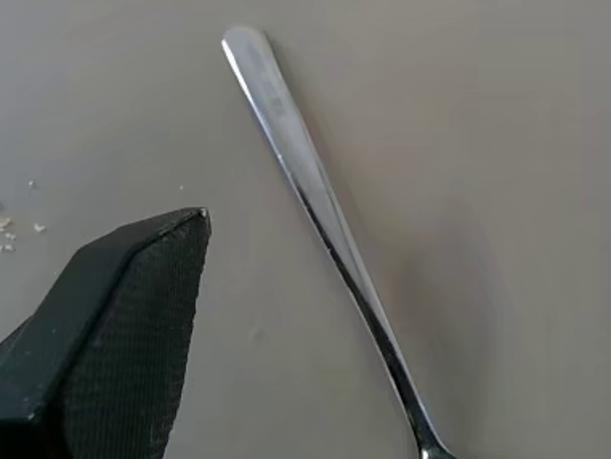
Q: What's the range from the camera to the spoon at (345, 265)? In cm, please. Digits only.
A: 14.8
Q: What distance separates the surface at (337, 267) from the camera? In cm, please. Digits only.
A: 14.8
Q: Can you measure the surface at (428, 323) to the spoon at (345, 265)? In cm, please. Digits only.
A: 2.3
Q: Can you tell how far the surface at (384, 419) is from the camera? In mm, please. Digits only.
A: 133
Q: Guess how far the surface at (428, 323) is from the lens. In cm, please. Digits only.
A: 14.2
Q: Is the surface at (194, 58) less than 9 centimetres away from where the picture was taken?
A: No
